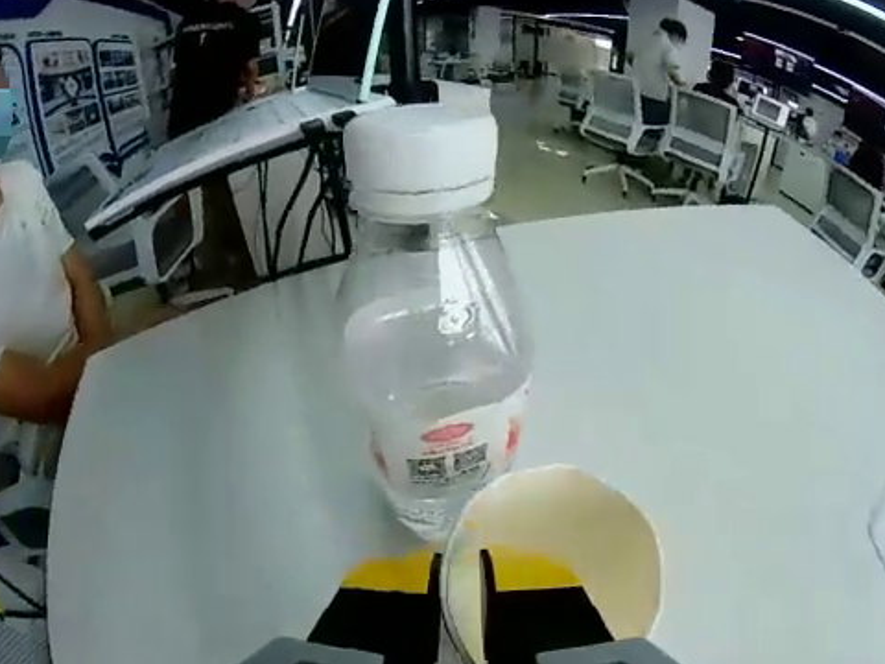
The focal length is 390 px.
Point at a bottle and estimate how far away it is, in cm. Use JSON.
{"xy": [437, 345], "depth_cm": 8.7}
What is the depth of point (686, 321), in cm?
29.1
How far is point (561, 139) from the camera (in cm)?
336.3
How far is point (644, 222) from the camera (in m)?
0.422
